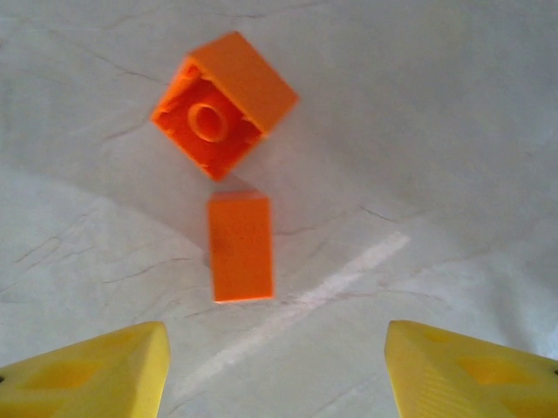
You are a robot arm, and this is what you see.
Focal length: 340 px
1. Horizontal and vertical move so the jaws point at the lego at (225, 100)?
Left by 1.6 cm, then up by 5.6 cm
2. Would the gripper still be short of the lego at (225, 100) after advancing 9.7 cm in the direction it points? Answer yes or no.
No
